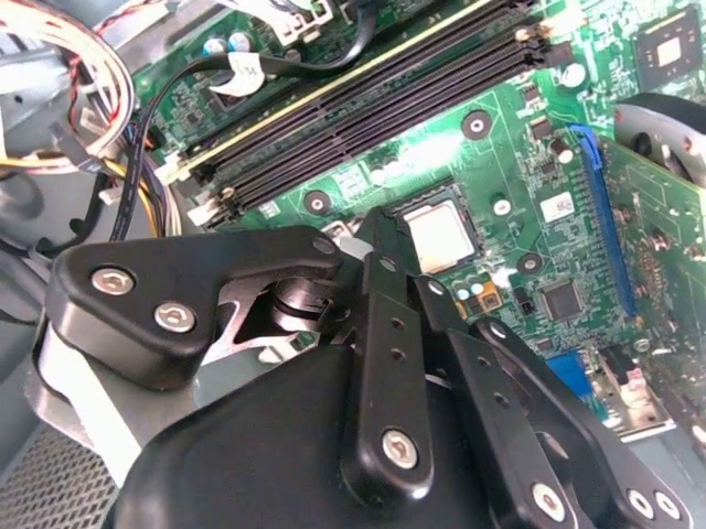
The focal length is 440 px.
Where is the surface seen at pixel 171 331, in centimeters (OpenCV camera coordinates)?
(-2.9, 1.1, 6.9)

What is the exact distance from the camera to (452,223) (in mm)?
194

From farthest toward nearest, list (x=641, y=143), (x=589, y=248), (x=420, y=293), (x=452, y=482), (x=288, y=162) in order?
(x=589, y=248), (x=288, y=162), (x=641, y=143), (x=420, y=293), (x=452, y=482)

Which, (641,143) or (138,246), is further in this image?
(641,143)

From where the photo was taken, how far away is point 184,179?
0.169 m

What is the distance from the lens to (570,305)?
8.80 inches

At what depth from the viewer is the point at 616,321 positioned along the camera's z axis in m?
0.231

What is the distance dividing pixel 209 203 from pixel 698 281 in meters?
0.178

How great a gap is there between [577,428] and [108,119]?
0.185m

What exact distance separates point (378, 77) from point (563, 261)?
126 mm

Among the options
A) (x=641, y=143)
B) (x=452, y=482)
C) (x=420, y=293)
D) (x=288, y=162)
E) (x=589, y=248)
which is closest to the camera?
(x=452, y=482)

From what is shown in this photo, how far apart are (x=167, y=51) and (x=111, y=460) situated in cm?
16.2

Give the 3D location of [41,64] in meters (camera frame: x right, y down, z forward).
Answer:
(-0.103, -0.065, 0.143)

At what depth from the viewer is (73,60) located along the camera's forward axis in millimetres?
146

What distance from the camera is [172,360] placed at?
0.068 m

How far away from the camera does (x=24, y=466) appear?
0.559 ft

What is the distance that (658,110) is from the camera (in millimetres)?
130

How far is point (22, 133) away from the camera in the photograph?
19.3 cm

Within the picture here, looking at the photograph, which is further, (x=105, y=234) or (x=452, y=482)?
(x=105, y=234)

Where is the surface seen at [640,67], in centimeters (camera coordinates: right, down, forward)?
(10.9, -7.4, 16.4)

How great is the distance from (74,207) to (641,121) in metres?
0.243

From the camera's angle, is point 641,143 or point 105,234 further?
point 105,234

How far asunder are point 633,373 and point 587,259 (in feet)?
0.221
